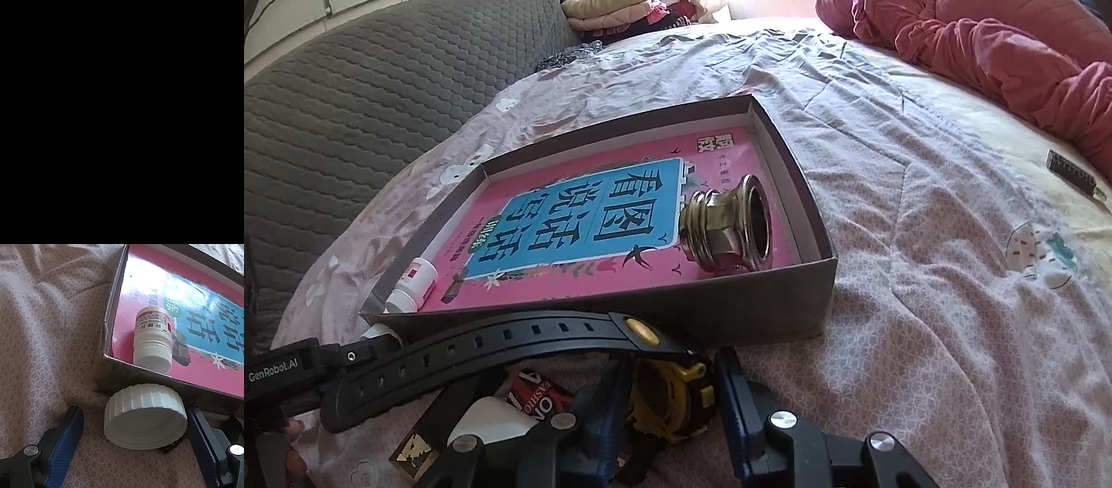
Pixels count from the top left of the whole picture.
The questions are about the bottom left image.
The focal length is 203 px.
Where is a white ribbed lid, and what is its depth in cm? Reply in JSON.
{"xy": [144, 417], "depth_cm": 10.2}
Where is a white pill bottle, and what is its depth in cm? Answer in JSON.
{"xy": [152, 335], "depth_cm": 13.0}
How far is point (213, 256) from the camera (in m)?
0.36
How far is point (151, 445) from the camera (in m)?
0.11
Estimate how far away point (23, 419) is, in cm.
9.5
